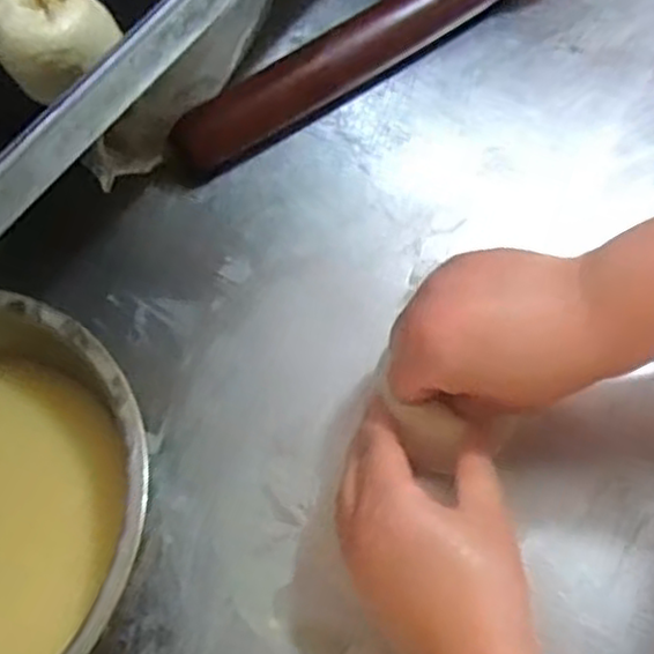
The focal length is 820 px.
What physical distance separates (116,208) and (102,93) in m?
0.131

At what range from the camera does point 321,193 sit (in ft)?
1.711

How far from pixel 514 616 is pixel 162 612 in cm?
18.2

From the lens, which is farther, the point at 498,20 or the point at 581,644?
the point at 498,20

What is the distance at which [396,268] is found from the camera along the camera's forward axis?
1.611ft

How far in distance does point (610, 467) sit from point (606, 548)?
0.042 metres

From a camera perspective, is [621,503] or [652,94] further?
[652,94]

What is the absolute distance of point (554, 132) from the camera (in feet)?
1.722

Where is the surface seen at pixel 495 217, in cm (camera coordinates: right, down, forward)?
(10.4, -6.8, 50.2)

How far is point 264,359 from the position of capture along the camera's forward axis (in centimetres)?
46.9

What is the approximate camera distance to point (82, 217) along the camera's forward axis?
1.719ft

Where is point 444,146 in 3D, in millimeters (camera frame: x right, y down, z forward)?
(76, -118, 527)

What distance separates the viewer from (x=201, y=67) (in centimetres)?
54.7

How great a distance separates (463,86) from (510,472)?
0.266m

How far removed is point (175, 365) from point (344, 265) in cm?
11.7

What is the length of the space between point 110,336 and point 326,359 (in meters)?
0.130

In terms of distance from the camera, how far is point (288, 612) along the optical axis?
1.324 feet

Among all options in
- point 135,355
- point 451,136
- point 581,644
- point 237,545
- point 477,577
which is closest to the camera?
point 477,577

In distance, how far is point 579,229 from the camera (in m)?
0.494

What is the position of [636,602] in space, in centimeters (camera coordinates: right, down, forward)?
(14.8, 13.2, 38.9)

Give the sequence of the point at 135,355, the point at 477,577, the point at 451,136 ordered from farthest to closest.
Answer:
the point at 451,136 > the point at 135,355 > the point at 477,577

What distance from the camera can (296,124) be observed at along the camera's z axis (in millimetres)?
544

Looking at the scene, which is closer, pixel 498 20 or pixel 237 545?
pixel 237 545
